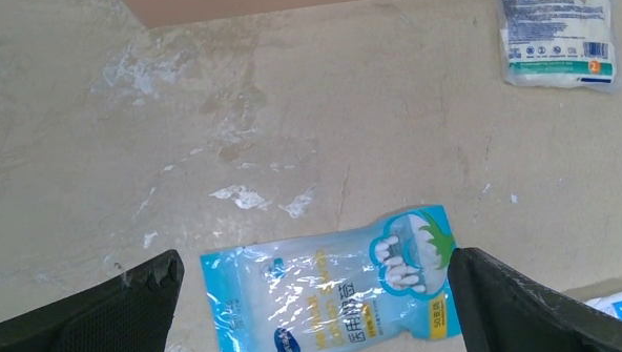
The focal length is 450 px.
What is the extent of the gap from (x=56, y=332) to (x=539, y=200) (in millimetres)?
315

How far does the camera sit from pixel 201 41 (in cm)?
33.9

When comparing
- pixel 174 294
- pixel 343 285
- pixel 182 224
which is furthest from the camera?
pixel 182 224

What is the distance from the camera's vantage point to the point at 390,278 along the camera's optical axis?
29.5 cm

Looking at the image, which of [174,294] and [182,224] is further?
[182,224]

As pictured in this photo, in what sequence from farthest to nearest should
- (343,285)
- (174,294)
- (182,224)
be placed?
(182,224), (343,285), (174,294)

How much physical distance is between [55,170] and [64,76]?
0.225 ft

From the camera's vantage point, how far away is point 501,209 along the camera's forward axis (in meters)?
0.318

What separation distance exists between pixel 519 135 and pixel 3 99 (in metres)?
0.374

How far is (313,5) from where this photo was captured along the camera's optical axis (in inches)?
13.38

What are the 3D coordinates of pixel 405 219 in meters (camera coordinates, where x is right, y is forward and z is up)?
(0.066, 0.309, -0.030)

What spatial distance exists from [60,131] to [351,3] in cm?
23.0

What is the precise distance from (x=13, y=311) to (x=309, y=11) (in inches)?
11.62

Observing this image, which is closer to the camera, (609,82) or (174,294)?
(174,294)

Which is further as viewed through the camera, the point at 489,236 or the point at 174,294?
the point at 489,236

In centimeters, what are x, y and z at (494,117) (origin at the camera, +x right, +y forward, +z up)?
(13.6, 32.6, 4.4)

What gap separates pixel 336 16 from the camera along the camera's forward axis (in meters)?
0.339

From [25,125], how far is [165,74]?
10.4cm

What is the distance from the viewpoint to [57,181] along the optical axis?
33.0cm

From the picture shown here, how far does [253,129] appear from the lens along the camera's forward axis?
330mm

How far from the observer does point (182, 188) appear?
32.7 centimetres

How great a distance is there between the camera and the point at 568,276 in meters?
0.311

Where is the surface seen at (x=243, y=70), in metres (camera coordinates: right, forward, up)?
(-0.049, 0.336, 0.076)
